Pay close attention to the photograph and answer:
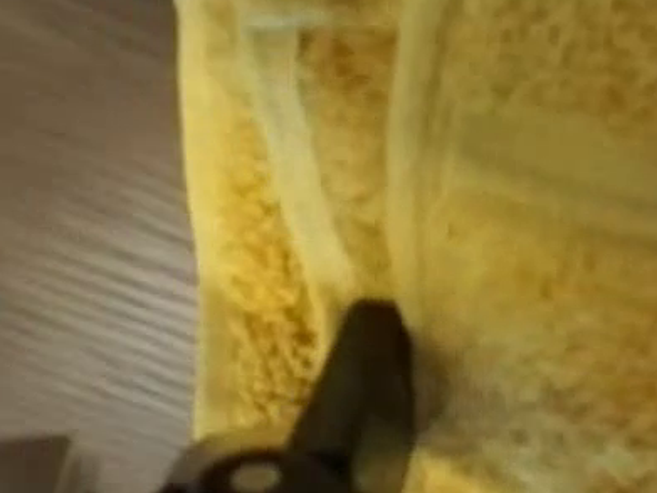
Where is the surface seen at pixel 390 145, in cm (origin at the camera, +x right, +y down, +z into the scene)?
(0.7, -1.1, 13.4)

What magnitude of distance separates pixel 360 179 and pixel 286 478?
37mm

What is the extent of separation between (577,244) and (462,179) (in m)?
0.014

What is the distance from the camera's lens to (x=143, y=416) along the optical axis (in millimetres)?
184

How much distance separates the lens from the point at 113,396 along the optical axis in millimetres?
184

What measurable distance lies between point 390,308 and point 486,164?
0.072ft

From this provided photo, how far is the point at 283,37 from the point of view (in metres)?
0.133

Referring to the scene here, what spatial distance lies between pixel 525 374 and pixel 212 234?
40 millimetres

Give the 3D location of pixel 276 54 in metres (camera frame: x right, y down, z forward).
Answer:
(-0.005, -0.021, 0.134)

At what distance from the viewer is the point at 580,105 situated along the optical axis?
0.127 m

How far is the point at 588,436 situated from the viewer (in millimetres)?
141

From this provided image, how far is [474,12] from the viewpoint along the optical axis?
12.5cm

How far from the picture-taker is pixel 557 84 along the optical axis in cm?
12.6

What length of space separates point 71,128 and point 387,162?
0.046 meters

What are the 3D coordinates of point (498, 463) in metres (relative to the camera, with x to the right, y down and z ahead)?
(0.020, 0.026, 0.147)

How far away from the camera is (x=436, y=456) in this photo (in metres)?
0.150

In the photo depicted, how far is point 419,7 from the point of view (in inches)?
4.97

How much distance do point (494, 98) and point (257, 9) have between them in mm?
27
